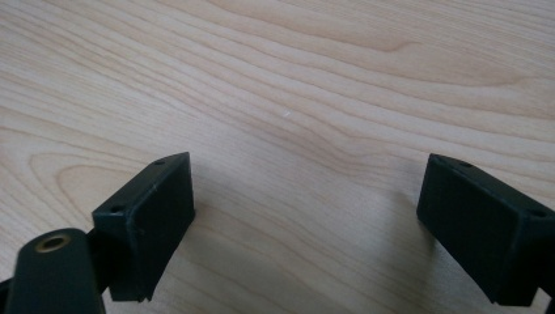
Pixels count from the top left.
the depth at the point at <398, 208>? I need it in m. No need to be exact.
~0.10 metres
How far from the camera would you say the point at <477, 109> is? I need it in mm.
~121 millimetres
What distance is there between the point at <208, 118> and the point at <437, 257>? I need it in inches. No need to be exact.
~4 inches
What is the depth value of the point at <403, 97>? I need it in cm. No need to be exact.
~12 centimetres
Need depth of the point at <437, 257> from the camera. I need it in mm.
~93 millimetres
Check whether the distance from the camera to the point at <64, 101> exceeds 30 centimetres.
no
